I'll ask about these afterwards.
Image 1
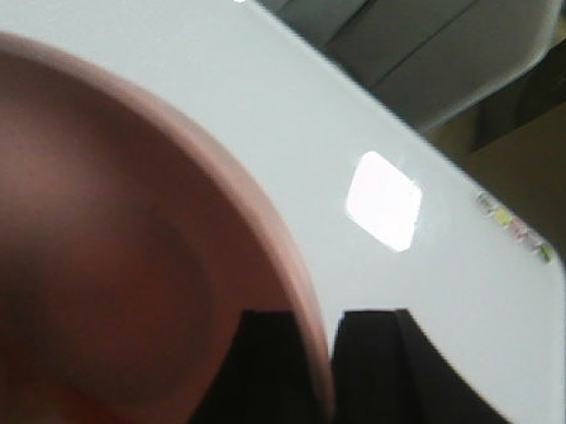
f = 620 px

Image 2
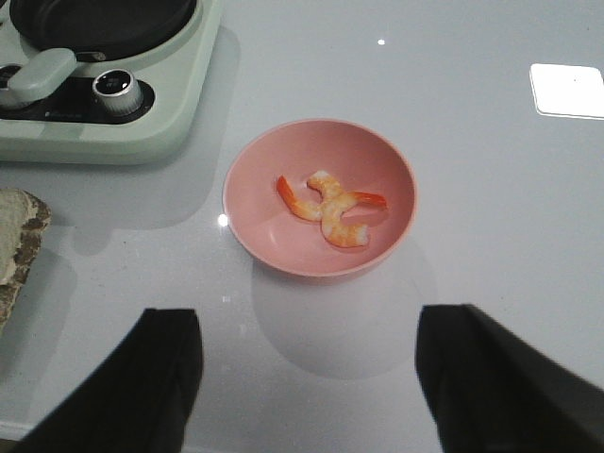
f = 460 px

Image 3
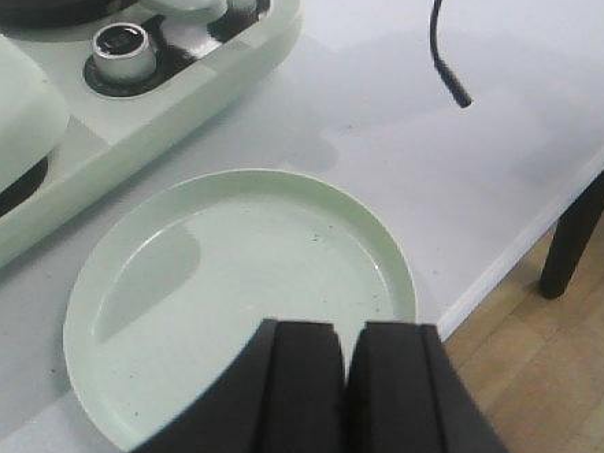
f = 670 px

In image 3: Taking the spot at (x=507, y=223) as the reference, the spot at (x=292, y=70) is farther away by 8cm.
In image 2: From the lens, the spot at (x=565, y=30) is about 50cm away.
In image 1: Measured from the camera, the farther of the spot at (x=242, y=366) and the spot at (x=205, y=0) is the spot at (x=205, y=0).
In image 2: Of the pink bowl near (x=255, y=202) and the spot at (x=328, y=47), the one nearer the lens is the pink bowl near (x=255, y=202).
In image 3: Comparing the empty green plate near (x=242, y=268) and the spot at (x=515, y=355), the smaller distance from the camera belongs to the empty green plate near (x=242, y=268).
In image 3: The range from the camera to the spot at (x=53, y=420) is 35cm.
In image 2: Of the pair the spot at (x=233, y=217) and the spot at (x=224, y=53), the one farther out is the spot at (x=224, y=53).
